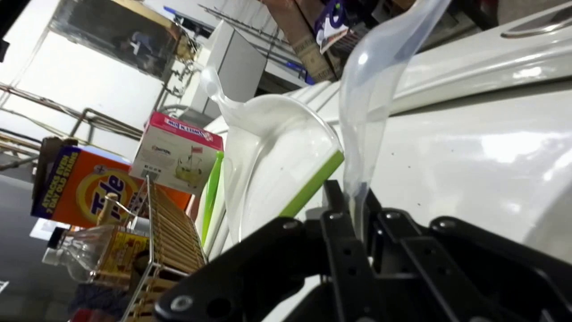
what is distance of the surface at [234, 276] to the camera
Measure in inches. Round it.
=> 4 in
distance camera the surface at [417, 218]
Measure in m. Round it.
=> 0.21 m
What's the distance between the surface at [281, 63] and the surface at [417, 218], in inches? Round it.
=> 93 in
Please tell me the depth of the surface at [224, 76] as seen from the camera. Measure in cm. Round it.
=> 187 cm
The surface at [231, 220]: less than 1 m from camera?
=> yes
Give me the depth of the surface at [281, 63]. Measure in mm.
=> 2431 mm
